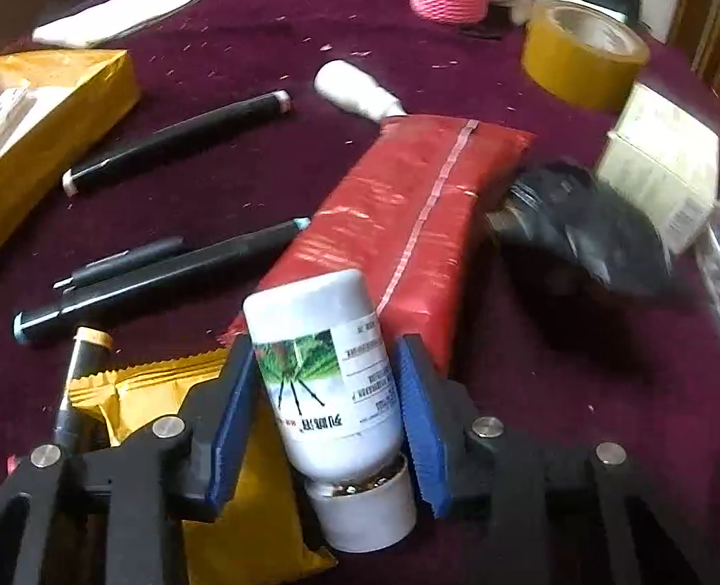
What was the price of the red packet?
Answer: The photo cannot show that.
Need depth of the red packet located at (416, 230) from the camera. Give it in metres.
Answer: 0.154
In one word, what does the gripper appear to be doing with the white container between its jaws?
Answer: Grasping
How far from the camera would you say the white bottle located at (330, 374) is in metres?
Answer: 0.091
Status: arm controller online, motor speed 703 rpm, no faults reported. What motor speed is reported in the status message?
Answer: 703 rpm
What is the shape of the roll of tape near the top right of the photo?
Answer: A ring
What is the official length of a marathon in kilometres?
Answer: About 42.2 kilometres
